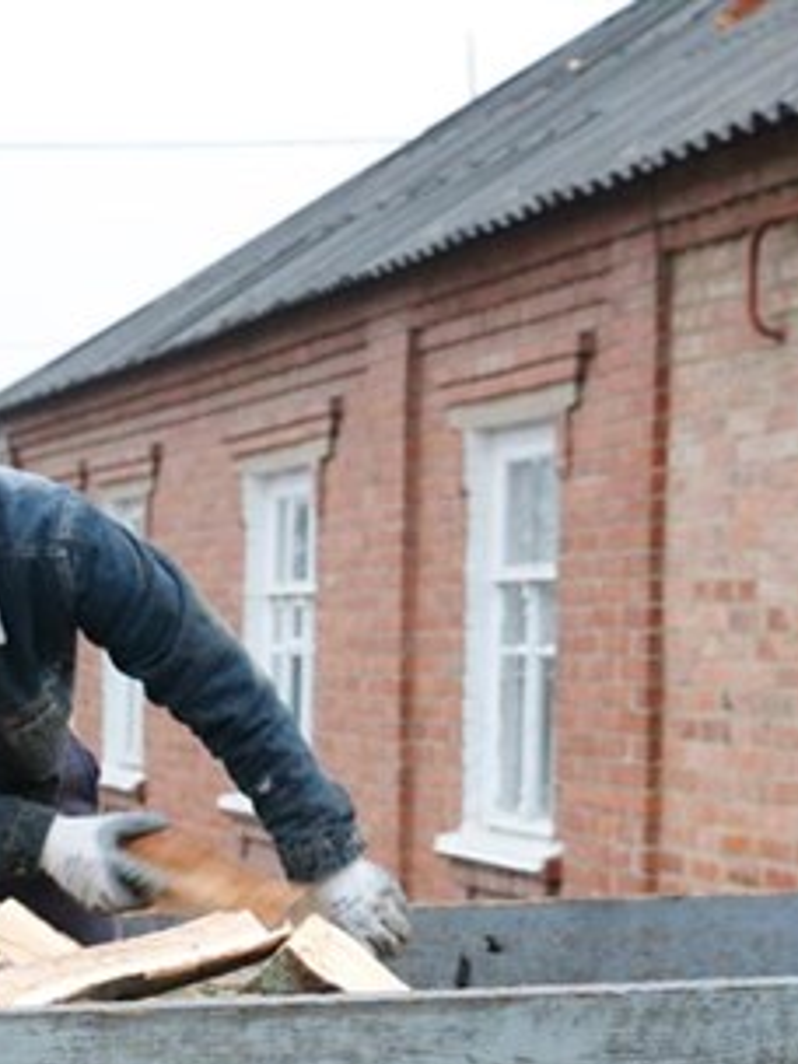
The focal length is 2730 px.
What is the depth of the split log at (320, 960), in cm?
328.1
